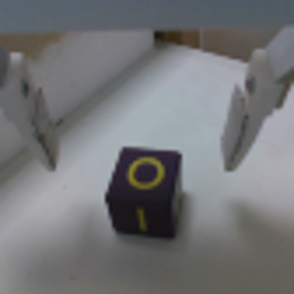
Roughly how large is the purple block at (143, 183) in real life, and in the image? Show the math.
Actual span ≈ 4.3 cm
Edges: (143, 148), (143, 232)
Span in the image = 232 - 148 = 84 px
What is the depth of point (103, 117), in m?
0.262
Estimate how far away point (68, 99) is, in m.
0.263
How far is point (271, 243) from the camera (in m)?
0.190
